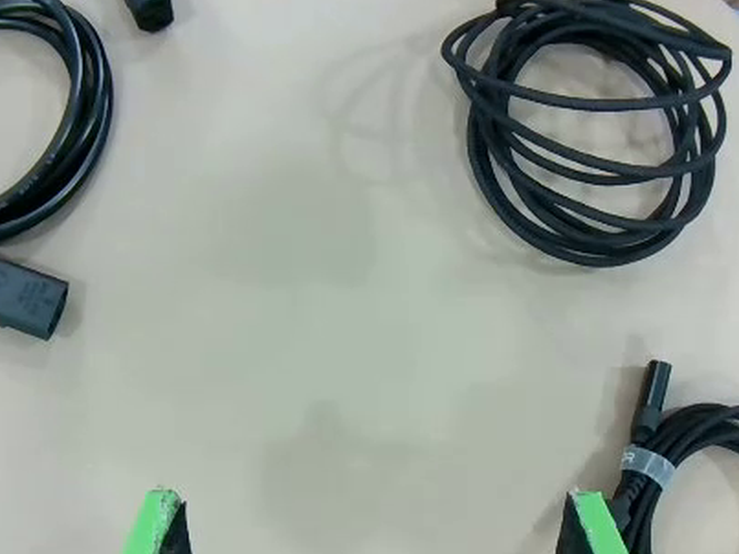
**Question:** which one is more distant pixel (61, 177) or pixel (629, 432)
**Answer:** pixel (629, 432)

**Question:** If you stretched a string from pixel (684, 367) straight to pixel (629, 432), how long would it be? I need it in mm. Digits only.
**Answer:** 44

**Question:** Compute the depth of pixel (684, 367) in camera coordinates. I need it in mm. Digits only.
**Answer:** 285

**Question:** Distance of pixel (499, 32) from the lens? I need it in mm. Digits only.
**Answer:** 298

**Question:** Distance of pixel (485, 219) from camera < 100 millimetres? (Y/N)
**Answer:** N

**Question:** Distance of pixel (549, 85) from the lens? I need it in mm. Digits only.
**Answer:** 299

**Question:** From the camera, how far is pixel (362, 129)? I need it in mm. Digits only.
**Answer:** 275

